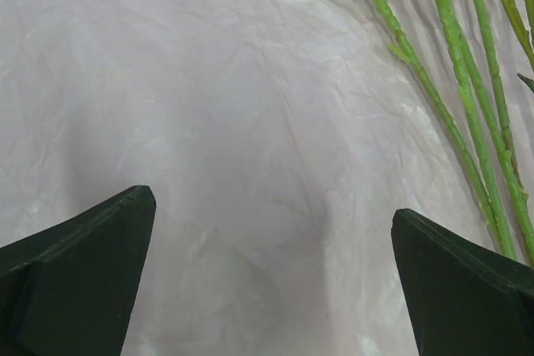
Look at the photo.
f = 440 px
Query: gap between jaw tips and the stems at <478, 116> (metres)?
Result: 0.138 m
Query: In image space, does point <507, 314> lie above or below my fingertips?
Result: below
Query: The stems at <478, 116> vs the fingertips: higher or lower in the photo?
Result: higher
